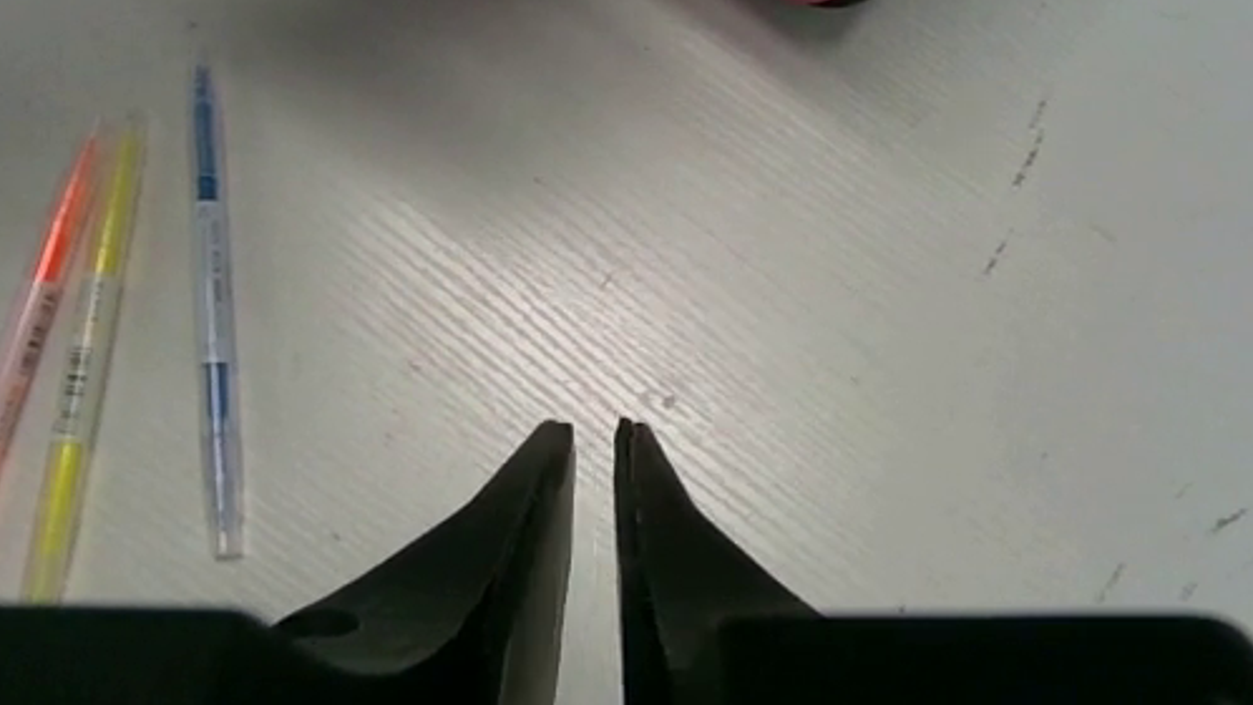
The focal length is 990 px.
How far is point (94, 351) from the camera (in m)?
0.275
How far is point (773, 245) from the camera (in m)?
0.306
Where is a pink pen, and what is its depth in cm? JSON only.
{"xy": [11, 376], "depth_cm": 27.0}
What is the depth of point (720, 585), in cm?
8.7
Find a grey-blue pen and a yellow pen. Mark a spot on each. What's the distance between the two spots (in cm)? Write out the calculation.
Grey-blue pen: at (212, 313), depth ≈ 28.0 cm
Yellow pen: at (81, 368), depth ≈ 27.2 cm
Offset across the image ≈ 3.7 cm
Depth offset = 28.0 − 27.2 = 0.8 cm
Straight-line distance = √(offset across the image² + depth offset²) = √(3.7² + 0.8²) = 3.8 cm
